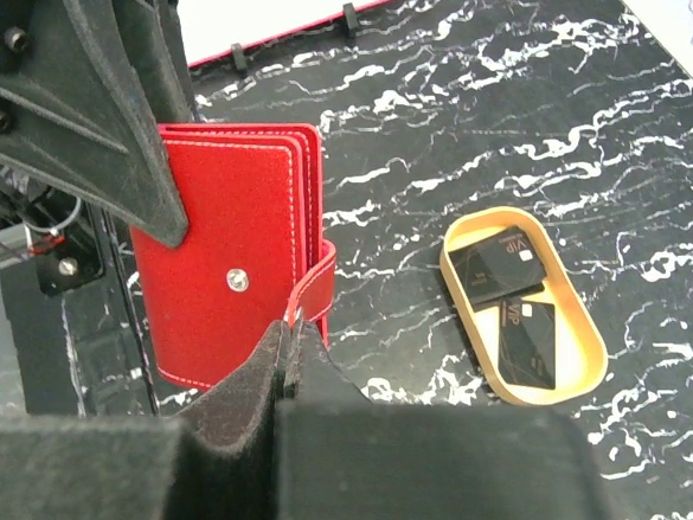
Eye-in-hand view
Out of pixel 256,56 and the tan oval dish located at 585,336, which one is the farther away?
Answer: pixel 256,56
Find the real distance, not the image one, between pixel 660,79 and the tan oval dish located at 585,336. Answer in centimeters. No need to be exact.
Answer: about 36 cm
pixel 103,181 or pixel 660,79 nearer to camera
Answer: pixel 103,181
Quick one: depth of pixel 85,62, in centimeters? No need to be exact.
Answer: about 16 cm
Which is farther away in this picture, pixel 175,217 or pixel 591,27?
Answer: pixel 591,27
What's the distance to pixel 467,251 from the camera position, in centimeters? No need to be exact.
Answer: about 52 cm
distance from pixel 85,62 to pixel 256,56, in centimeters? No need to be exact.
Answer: about 55 cm
